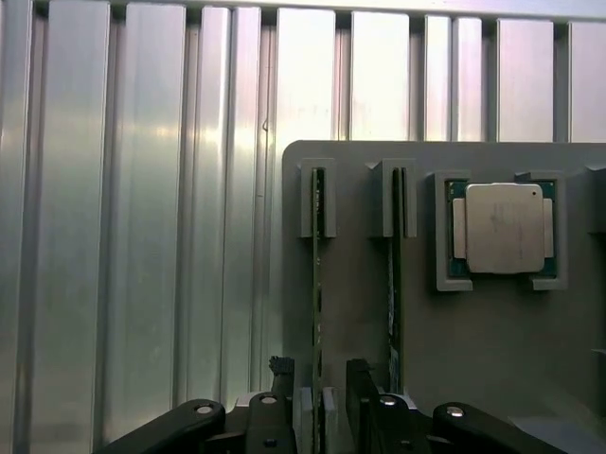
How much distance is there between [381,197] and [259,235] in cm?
6.5

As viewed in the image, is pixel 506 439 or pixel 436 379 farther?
pixel 436 379

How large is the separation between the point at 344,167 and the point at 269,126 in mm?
45

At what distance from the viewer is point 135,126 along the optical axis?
19.2cm

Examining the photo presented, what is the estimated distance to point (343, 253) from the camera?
18.7cm

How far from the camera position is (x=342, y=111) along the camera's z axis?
0.646 feet

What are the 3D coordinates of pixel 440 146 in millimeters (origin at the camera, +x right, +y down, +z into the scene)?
(71, -44, 191)

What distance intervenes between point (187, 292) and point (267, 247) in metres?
0.047

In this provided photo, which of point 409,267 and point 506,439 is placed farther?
point 409,267

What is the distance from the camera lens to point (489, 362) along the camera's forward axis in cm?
18.7

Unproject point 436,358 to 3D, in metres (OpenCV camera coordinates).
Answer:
(0.067, 0.064, 0.186)

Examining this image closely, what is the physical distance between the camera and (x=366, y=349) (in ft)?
0.608

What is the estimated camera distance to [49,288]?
18.8 cm

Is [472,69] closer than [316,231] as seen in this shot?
No

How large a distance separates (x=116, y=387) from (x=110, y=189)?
0.331ft

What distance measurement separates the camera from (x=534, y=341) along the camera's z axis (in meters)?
0.188

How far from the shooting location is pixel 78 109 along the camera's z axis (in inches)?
7.51

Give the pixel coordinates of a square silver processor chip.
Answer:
(503, 228)

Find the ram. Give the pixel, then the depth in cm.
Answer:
(316, 303), 17.0 cm
